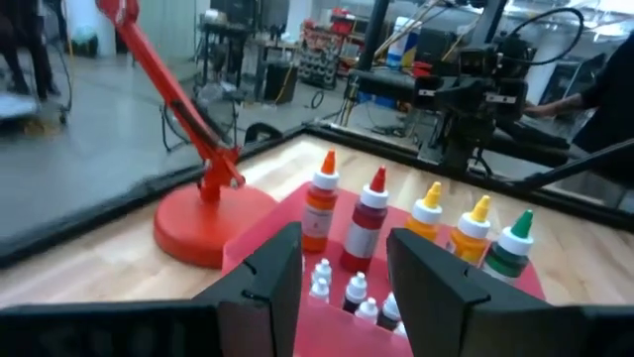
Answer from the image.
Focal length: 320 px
(1) Which lies at the greater depth: the surface at (82,59) or the surface at (302,330)?
Solution: the surface at (82,59)
(2) How far is the surface at (63,199) from where the picture was taken? A rough figure will do.
Solution: 59in
(3) Pick the nearer of the surface at (98,82) and the surface at (159,71).
Solution: the surface at (159,71)
(4) What depth does the camera see the surface at (156,243) at? A rough figure will do.
Solution: 12in
